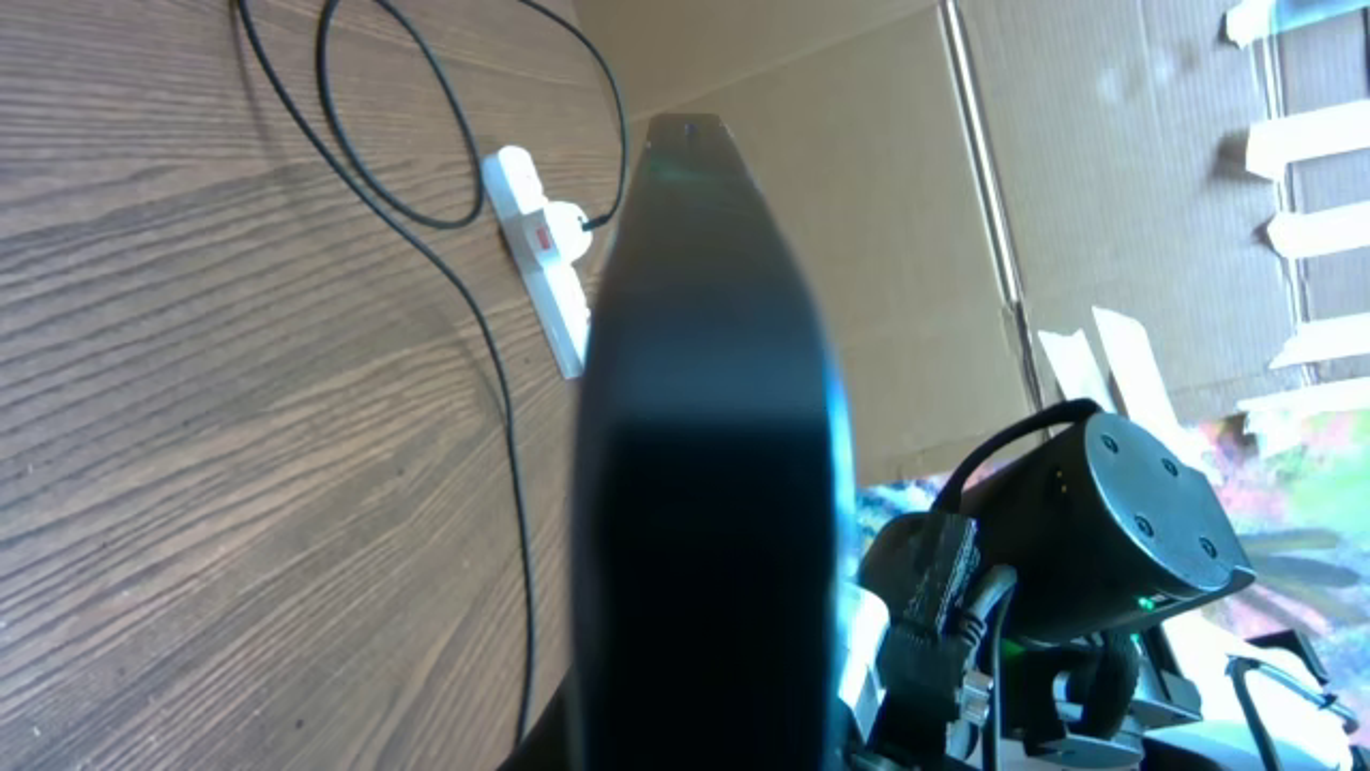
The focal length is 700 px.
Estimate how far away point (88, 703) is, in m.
0.24
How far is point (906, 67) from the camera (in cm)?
85.7
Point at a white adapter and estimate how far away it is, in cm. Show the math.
Pixel: (544, 223)
Edges: (521, 270), (590, 241)
Size in pixels = sqrt((590 - 521)**2 + (270 - 241)**2) = 75 px
True size ~ 6.4 cm
Depth = focal length * true size / size in pixels = 700 * 6.4 / 75 = 59.7 cm
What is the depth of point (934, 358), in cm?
96.4
